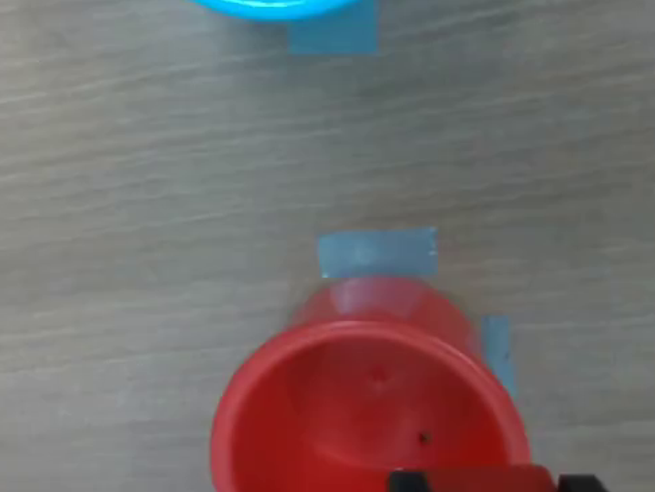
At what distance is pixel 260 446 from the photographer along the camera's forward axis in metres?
0.28

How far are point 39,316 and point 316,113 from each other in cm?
13.9

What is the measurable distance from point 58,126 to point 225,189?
67 mm

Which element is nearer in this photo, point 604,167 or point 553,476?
point 604,167

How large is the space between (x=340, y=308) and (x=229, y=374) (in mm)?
79

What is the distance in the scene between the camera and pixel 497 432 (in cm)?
24.7

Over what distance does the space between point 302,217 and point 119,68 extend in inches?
3.38

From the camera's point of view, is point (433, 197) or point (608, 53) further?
point (433, 197)

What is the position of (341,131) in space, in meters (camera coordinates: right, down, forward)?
(0.005, -0.041, 0.296)

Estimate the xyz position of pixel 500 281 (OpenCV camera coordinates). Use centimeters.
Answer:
(6.4, 1.3, 30.3)

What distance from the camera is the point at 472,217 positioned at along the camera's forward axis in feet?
0.98

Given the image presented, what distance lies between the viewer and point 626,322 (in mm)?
301

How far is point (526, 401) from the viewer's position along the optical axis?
1.031 feet

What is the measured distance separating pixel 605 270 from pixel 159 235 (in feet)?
0.54

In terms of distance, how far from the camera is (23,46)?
0.993 feet

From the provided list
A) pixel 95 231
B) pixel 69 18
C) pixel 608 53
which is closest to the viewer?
pixel 608 53

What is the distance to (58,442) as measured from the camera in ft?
1.13

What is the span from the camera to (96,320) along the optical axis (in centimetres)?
32.9

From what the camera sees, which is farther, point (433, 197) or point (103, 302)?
point (103, 302)

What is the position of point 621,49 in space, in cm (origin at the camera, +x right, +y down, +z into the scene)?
(9.8, -6.6, 27.6)

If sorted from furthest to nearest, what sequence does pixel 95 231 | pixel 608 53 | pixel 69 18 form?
pixel 95 231 > pixel 69 18 > pixel 608 53

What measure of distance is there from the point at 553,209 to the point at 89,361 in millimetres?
190

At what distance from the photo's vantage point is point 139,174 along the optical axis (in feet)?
1.02
